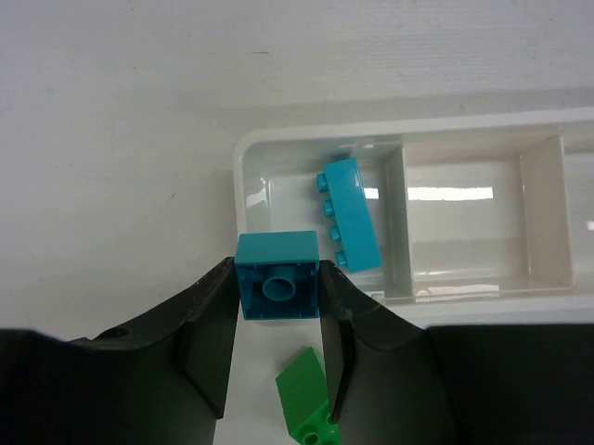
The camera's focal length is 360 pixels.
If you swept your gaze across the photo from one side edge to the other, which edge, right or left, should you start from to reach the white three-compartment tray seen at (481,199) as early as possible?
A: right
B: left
A
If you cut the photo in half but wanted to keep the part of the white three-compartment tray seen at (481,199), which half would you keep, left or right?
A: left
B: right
B
